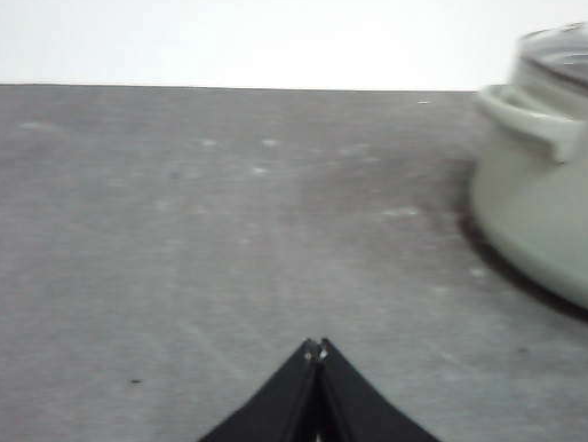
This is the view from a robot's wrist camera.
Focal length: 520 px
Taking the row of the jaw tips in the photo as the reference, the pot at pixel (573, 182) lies above it.
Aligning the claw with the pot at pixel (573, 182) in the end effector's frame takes 5.7 inches right and 0.2 inches up.
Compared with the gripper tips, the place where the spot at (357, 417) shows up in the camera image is lower.
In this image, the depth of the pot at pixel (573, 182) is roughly 11.7 inches.
